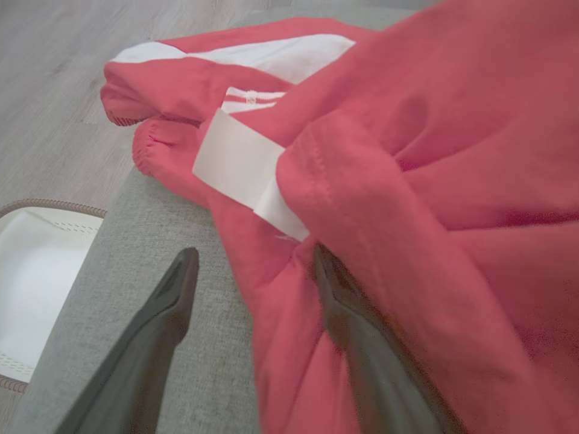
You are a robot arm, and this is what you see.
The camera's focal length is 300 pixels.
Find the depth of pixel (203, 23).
roughly 93.5 cm
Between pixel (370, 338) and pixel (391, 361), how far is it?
roughly 0.6 cm
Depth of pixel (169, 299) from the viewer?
roughly 7.5 cm
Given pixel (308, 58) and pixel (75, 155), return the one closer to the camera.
pixel (308, 58)
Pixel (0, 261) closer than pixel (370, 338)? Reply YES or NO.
NO
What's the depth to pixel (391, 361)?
roughly 6.4 cm
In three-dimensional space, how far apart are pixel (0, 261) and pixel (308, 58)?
roughly 53.7 cm
